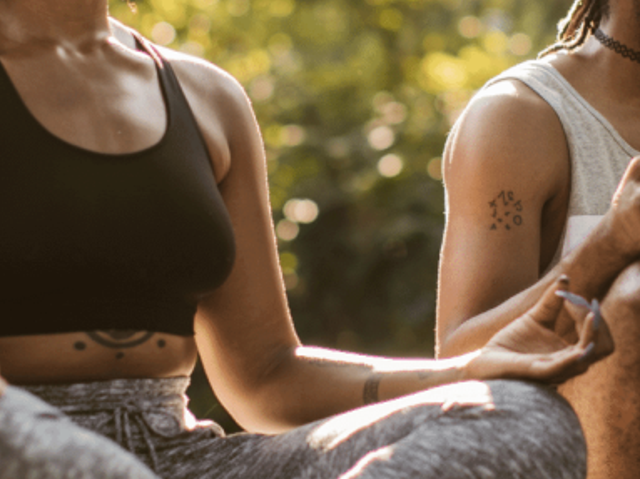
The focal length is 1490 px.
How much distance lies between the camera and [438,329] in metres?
2.44

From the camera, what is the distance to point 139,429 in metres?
1.99

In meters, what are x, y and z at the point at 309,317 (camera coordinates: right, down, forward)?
(-0.05, 0.42, 8.00)

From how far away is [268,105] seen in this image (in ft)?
29.7

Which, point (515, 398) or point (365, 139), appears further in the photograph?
point (365, 139)

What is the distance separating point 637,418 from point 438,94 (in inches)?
281

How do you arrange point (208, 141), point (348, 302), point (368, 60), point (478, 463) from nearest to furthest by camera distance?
point (478, 463) → point (208, 141) → point (348, 302) → point (368, 60)

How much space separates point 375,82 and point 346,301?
430 centimetres

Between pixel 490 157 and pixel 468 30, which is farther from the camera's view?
pixel 468 30

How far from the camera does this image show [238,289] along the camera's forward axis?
7.40 feet

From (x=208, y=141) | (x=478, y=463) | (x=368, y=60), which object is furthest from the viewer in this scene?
(x=368, y=60)

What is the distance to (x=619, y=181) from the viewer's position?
2.46 meters

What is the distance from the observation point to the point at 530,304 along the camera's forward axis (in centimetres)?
217

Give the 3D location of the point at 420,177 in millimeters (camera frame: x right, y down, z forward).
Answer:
(529, -327, 7855)

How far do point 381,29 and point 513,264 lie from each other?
436 inches

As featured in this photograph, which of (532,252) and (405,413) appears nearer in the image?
(405,413)

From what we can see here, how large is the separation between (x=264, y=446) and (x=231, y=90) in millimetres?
576

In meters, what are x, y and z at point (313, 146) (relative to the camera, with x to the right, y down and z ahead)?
(-0.04, -0.52, 8.25)

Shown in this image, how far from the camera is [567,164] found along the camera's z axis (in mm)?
2442

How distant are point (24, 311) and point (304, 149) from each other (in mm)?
6371

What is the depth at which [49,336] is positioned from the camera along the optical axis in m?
1.91

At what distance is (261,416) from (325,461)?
35 centimetres

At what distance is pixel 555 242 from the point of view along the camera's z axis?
2449 millimetres
